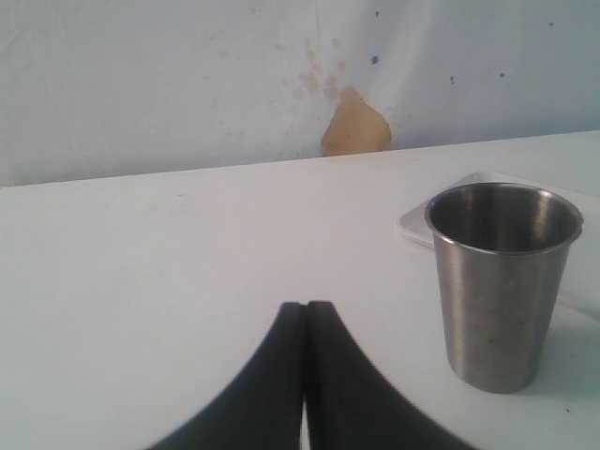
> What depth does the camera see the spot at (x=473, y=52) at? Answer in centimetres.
69.2
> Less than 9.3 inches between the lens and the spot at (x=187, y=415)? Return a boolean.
false
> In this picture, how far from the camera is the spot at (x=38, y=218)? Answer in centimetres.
67.8
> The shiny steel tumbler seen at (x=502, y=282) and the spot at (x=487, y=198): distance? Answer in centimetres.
7.4
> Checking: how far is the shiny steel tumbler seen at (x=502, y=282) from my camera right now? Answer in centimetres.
26.6
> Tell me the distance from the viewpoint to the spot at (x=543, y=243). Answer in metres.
0.302
